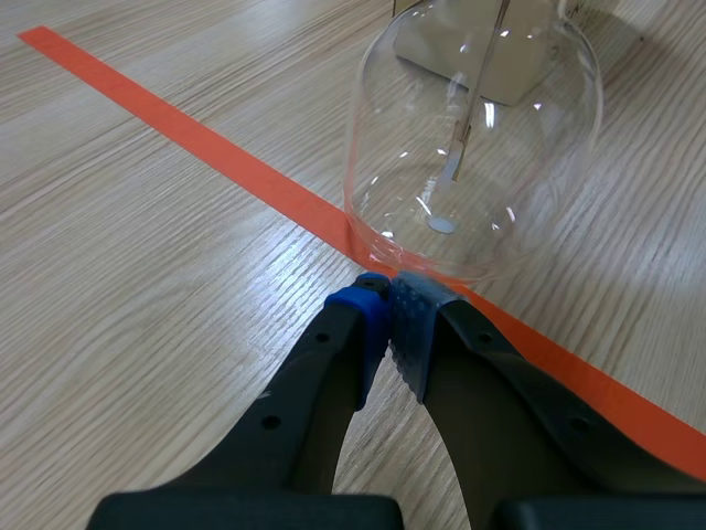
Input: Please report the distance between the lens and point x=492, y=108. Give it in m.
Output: 0.263 m.
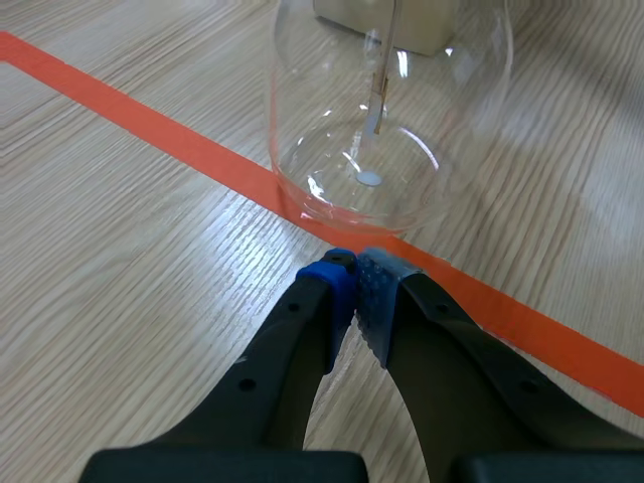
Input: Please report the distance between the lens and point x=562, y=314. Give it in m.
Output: 0.163 m.
